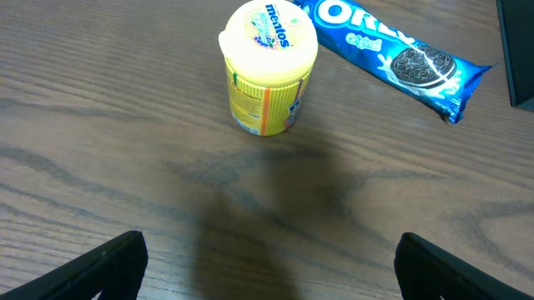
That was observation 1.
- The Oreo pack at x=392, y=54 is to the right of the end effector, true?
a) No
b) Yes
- b)
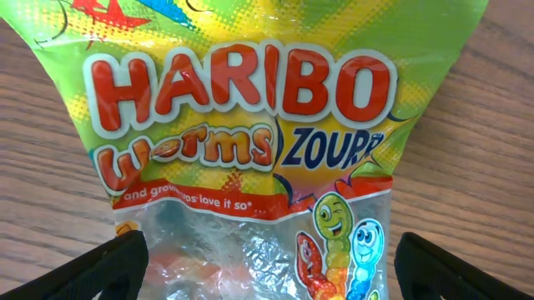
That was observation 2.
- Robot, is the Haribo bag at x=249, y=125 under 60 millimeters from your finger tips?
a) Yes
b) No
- a)
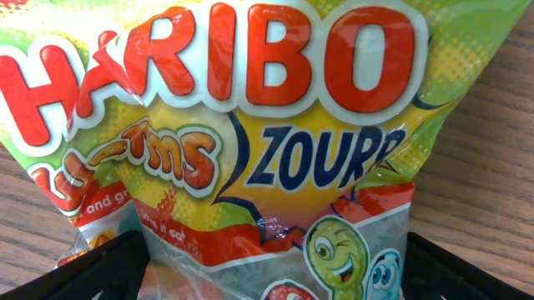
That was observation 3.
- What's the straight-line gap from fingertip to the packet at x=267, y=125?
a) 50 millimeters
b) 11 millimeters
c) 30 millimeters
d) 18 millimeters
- a)
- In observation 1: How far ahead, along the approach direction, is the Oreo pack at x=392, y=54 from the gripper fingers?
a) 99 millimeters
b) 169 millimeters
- b)
